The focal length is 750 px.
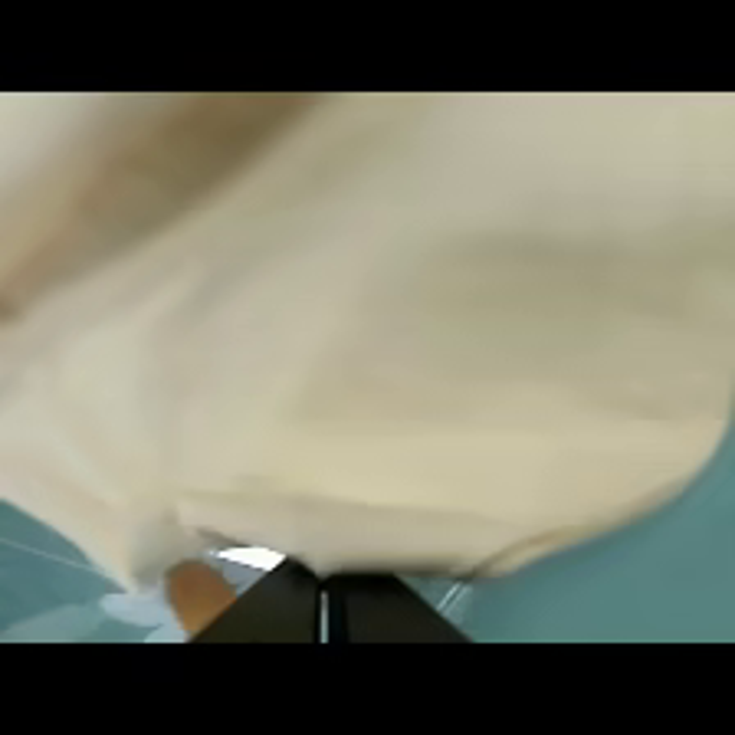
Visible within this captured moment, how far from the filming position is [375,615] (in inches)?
5.59

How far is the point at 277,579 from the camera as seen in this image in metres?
0.160

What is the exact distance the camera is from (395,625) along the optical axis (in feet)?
0.449

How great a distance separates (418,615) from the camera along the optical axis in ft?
0.465

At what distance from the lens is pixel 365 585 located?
157 mm
